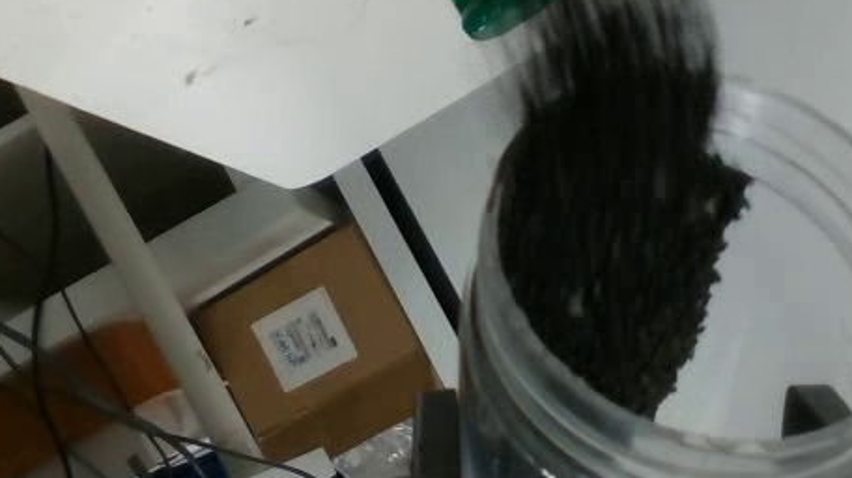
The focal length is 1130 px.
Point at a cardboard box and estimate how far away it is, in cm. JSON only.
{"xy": [312, 344], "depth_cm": 132.3}
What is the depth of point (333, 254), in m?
1.32
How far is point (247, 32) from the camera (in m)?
0.54
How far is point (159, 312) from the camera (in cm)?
113.3
